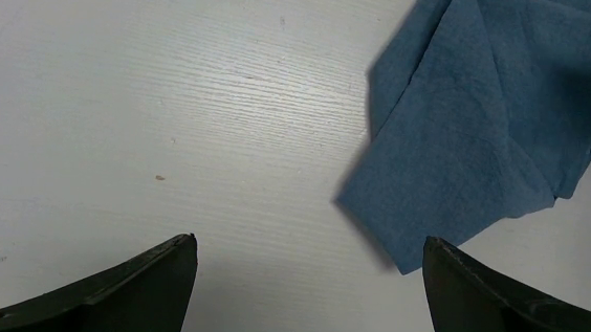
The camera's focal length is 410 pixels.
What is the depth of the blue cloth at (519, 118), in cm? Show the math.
Physical size ≈ 20.1 cm
Edge pixels: (401, 28), (585, 169)
Apparent size = sqrt((585 - 401)^2 + (169 - 28)^2) = 232 px
Depth = focal length * physical size / apparent size = 410 * 20.1 / 232 = 35.5 cm
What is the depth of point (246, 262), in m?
0.323
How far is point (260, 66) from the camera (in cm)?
31.5
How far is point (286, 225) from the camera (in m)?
0.328
